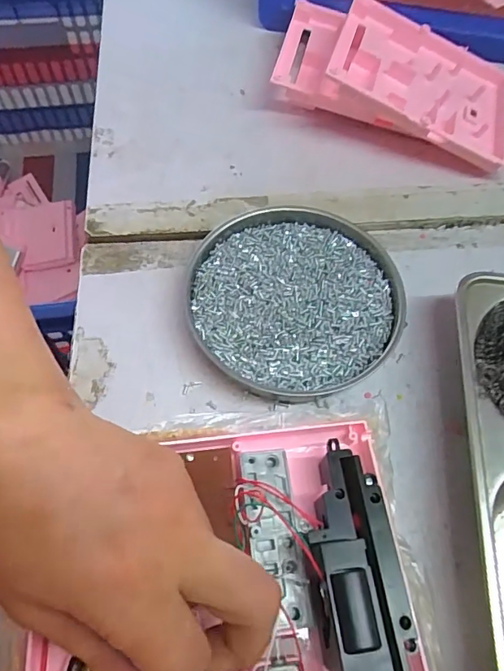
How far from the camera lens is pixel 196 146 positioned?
0.390m

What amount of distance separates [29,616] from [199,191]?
0.936 ft

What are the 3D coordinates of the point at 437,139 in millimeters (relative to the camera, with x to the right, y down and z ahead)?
(140, -148, 363)

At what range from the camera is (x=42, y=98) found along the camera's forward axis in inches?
46.20

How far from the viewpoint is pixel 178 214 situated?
352 mm

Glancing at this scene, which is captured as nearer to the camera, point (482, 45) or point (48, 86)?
point (482, 45)

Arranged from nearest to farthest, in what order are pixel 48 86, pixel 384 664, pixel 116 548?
pixel 116 548
pixel 384 664
pixel 48 86

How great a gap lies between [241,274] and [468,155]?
0.660ft

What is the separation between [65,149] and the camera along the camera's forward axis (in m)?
1.290

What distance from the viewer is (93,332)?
311mm

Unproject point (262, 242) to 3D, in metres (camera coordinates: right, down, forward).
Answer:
(0.008, -0.064, 0.329)

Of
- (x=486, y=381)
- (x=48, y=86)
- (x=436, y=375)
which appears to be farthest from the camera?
(x=48, y=86)

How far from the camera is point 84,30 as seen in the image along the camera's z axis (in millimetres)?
1044

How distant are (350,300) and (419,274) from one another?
0.214 feet

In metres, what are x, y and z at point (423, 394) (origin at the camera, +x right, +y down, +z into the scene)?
(0.108, 0.037, 0.302)

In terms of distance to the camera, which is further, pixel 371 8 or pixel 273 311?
pixel 371 8

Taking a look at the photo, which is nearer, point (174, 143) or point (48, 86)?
point (174, 143)

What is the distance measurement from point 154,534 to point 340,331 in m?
0.180

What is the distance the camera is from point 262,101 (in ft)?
1.360

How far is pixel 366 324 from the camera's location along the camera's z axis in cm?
30.3

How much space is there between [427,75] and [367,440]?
319 millimetres

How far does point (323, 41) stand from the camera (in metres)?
0.438

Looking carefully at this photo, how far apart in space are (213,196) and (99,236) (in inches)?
3.48
